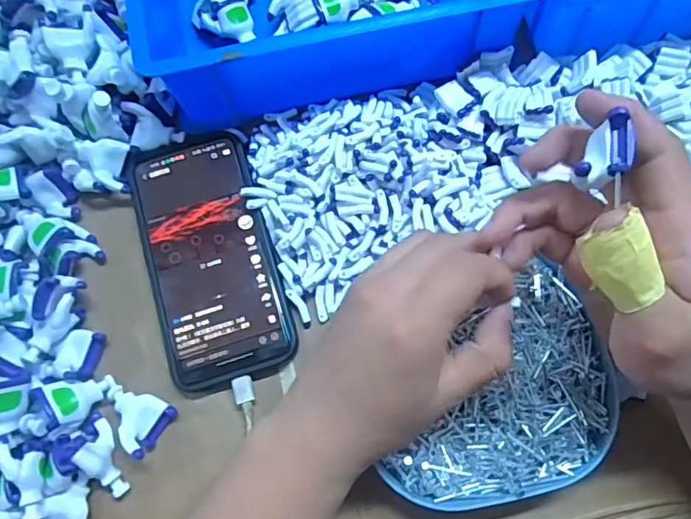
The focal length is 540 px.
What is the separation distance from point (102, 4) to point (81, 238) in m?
0.164

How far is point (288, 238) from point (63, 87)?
0.166m

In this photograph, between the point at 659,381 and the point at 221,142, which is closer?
the point at 659,381

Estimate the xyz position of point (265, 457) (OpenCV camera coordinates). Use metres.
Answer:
(-0.038, 0.093, 0.256)

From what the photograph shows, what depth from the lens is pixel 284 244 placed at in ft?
1.138

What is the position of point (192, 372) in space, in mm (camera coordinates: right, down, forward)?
(-91, 68, 331)

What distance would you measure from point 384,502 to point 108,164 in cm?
27.6

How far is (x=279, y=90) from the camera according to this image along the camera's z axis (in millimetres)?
382

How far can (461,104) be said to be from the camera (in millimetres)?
352

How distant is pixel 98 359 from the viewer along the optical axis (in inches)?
13.59

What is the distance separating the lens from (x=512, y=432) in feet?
0.949

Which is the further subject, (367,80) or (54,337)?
(367,80)

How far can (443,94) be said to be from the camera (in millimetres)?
357

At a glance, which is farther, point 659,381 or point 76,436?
point 76,436

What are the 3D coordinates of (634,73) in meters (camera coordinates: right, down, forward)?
(0.194, -0.125, 0.357)

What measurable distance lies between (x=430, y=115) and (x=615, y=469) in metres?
0.248

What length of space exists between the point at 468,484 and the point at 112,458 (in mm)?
206

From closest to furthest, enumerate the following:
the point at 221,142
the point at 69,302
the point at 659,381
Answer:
1. the point at 659,381
2. the point at 69,302
3. the point at 221,142

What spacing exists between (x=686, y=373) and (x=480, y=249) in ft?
0.333

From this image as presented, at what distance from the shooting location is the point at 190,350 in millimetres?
336

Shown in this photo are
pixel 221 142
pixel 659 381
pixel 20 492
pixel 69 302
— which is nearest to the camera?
pixel 659 381

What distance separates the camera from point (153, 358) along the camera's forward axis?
34.8cm

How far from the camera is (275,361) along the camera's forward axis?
1.083 ft
